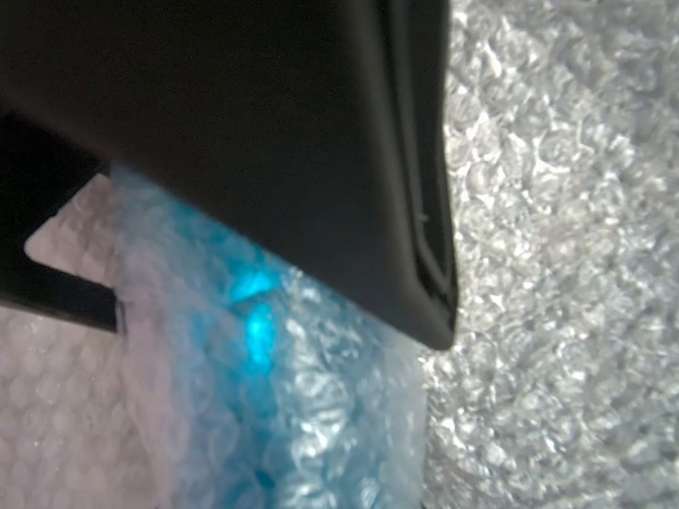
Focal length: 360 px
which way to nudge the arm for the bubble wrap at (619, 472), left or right Right.
